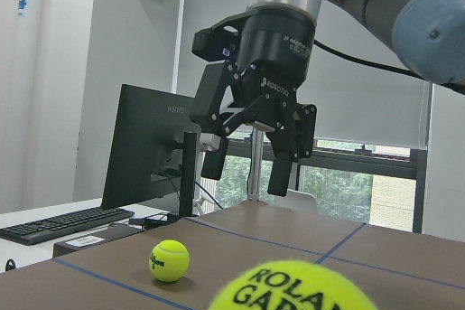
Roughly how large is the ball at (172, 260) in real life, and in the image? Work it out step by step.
Actual span ≈ 6.9 cm
Edge pixels: (148, 260), (189, 260)
Span in pixels = 189 − 148 = 41 px
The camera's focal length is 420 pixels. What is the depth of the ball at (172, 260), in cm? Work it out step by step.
Depth = focal length × actual span ÷ span in pixels = 420 × 6.9 ÷ 41 = 70.7 cm
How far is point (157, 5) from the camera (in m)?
2.89
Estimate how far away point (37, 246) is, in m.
1.12
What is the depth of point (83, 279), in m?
0.69
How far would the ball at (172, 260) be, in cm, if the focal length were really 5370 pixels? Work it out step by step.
Depth = focal length × actual span ÷ span in pixels = 5370 × 6.9 ÷ 41 = 903.7 cm
